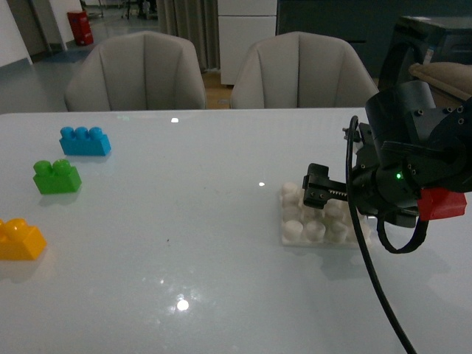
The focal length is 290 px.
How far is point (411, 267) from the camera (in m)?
0.412
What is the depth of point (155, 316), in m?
0.328
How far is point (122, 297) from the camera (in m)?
0.362
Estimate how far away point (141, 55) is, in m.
1.005
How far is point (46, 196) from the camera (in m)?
0.516
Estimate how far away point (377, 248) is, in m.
0.420
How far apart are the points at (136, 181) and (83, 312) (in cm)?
28.5
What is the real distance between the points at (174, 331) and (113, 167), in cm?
40.5
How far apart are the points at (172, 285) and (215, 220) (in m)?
0.109
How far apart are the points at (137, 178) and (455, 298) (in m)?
0.526
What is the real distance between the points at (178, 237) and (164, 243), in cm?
2.9
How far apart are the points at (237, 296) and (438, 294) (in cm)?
25.5
